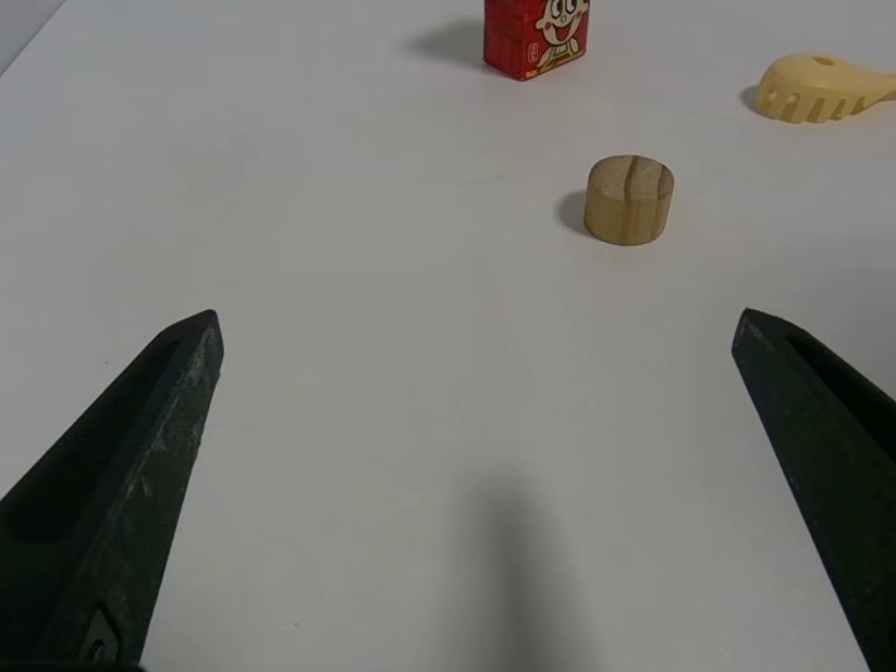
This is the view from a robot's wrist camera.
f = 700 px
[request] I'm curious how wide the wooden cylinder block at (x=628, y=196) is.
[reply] 2.9 centimeters
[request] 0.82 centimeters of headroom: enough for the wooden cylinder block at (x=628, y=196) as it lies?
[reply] no
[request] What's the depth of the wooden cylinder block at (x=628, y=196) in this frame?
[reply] 25.5 centimeters
